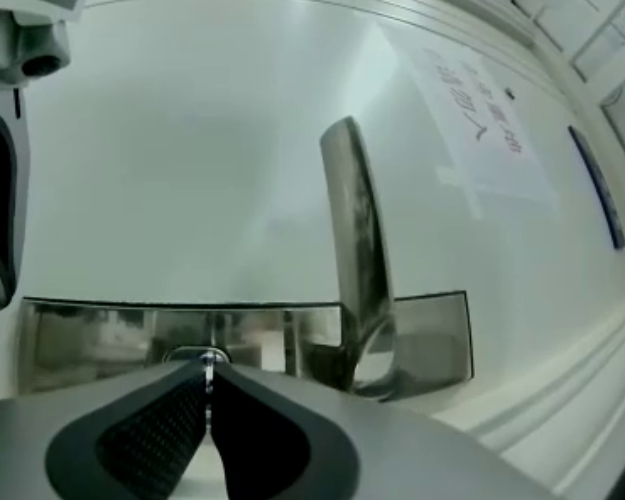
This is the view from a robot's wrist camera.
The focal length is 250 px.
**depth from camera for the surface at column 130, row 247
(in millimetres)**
137 mm.

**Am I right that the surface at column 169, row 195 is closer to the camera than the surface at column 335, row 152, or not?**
No.

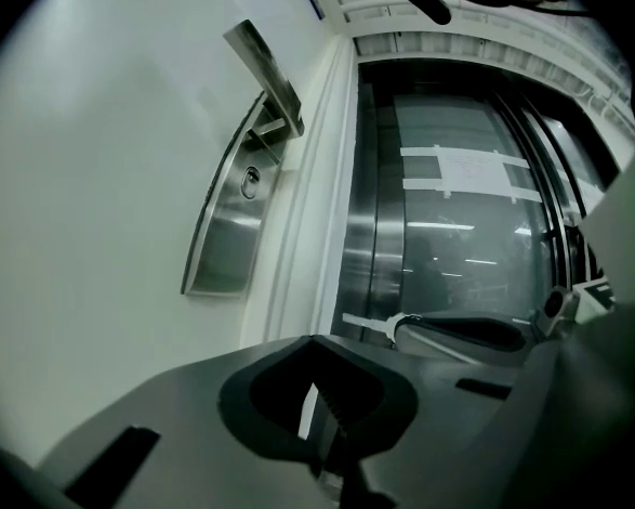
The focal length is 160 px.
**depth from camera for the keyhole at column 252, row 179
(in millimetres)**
166 mm.

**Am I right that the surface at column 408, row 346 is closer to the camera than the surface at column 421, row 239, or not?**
Yes.

